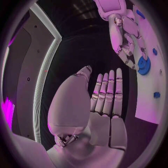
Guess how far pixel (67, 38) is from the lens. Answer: 45.4 in.
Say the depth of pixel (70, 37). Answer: 43.6 in.
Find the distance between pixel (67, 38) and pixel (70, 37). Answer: 4.6 in.
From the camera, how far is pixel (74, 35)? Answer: 42.5 in.
